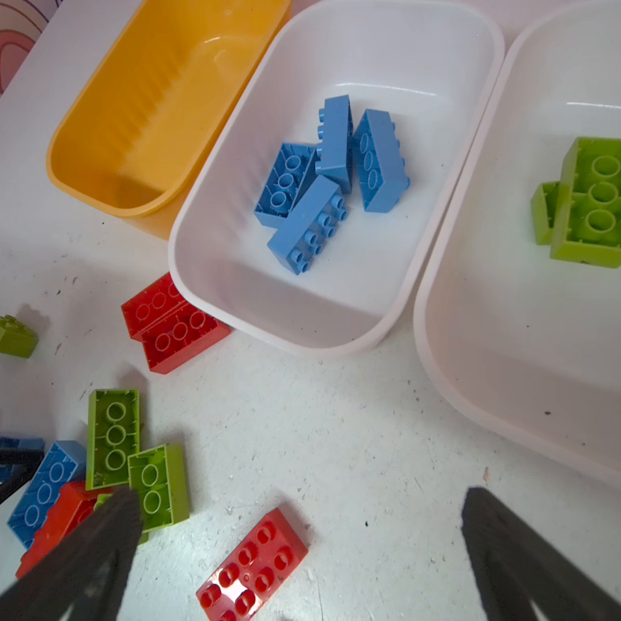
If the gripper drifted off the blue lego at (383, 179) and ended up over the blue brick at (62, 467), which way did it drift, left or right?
left
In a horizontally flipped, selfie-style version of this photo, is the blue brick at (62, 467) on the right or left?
right
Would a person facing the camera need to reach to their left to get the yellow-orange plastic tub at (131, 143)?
no
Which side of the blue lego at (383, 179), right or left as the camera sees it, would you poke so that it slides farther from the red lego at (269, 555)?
left
